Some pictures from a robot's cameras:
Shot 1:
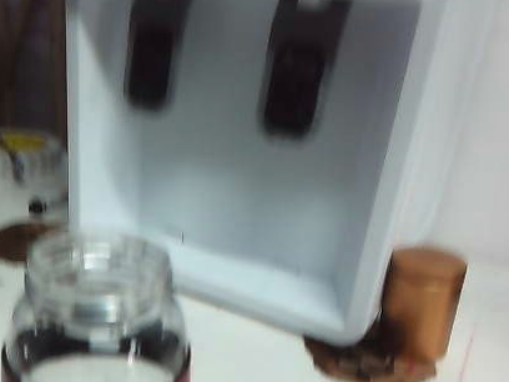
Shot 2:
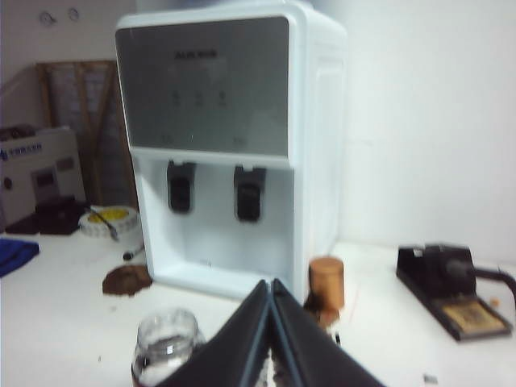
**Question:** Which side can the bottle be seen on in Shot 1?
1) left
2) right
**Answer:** 1)

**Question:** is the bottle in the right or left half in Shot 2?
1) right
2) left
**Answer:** 2)

